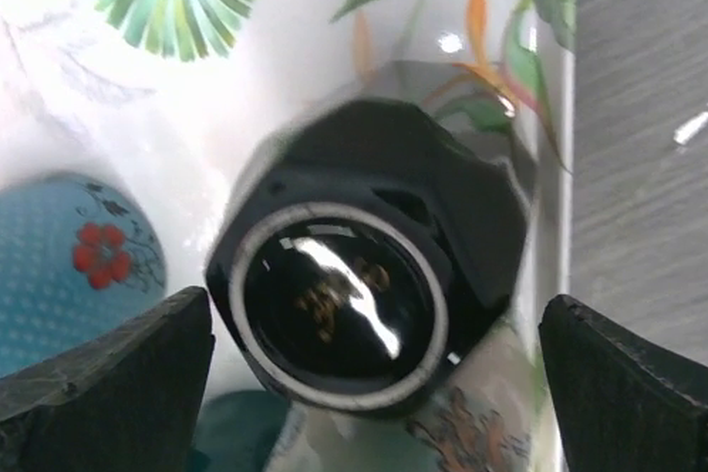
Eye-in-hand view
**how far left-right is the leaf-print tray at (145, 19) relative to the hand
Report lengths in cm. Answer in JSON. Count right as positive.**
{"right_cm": -8.8}

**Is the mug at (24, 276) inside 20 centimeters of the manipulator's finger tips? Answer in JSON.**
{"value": true}

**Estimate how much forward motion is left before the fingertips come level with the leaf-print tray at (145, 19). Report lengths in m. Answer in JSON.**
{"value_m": 0.129}

